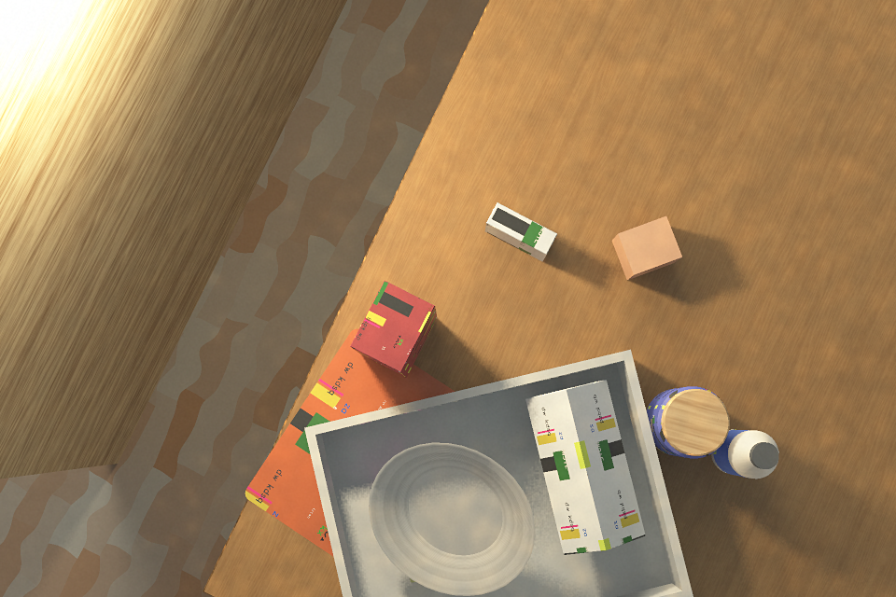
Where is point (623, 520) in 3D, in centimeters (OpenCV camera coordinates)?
(20.7, 26.1, 150.8)

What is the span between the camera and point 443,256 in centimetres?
161.5

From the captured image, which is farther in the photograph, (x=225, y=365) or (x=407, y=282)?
(x=225, y=365)

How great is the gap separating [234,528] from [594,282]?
0.543 metres

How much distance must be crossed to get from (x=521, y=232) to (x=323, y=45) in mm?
984

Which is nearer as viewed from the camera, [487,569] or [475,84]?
[487,569]

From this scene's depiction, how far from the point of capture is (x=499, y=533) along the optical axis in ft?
4.908

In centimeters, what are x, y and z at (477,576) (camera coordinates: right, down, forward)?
(3.5, 33.0, 151.3)

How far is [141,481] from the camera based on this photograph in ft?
7.626

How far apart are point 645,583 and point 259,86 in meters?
1.024

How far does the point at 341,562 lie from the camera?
1.506 m

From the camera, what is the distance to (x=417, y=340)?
1.434 metres

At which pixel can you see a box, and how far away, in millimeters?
(395,328), 1435 millimeters

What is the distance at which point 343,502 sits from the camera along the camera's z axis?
158.4cm

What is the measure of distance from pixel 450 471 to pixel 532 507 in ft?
0.497

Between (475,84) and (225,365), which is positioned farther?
(225,365)

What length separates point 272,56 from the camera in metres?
2.077

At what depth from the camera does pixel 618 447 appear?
5.020ft
